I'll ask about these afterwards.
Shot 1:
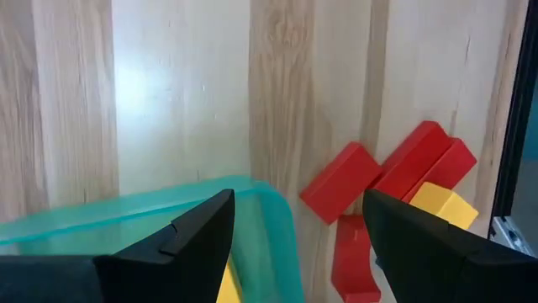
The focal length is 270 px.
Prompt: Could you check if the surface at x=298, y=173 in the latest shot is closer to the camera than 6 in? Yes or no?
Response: No.

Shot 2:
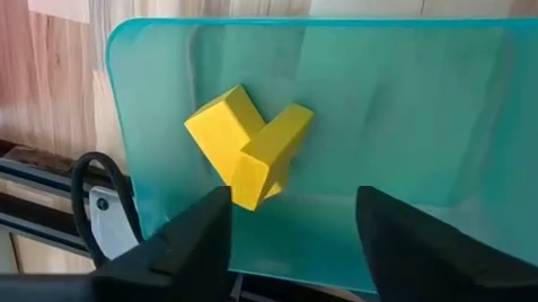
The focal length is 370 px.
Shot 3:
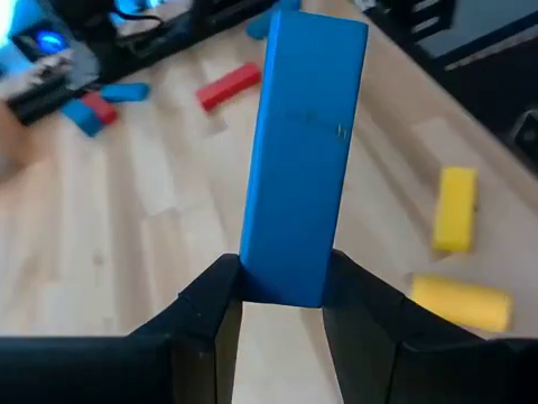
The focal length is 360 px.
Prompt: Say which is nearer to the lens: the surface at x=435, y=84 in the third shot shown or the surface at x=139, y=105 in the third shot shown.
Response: The surface at x=435, y=84 in the third shot shown.

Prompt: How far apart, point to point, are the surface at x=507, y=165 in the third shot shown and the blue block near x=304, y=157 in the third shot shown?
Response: 12.3 in.

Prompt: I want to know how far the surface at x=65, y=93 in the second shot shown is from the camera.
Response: 9.7 in.

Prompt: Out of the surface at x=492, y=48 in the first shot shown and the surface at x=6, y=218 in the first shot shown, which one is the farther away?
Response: The surface at x=492, y=48 in the first shot shown.

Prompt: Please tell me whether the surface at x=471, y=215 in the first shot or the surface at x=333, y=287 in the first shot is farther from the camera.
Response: The surface at x=333, y=287 in the first shot.

